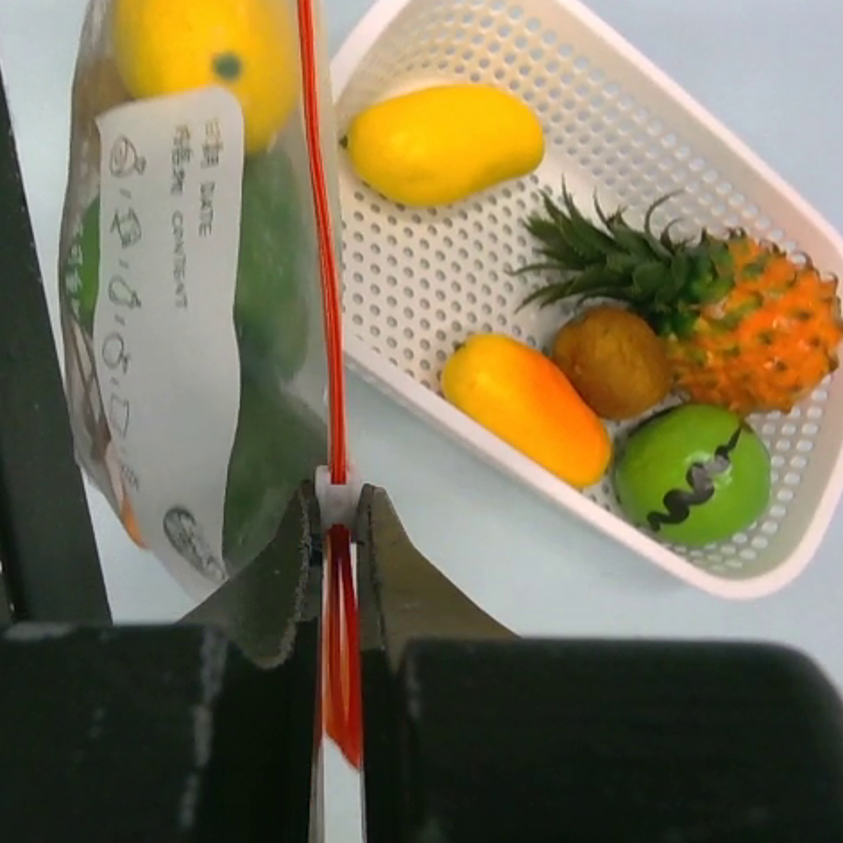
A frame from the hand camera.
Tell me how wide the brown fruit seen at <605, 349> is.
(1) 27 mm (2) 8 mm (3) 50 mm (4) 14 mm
3

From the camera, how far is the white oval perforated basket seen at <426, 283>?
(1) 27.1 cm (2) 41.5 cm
2

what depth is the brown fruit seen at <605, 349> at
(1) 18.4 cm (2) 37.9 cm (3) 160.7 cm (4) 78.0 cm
2

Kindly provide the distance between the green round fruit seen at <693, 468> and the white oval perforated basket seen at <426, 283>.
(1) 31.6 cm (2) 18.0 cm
2

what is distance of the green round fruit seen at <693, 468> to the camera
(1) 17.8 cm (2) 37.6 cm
2

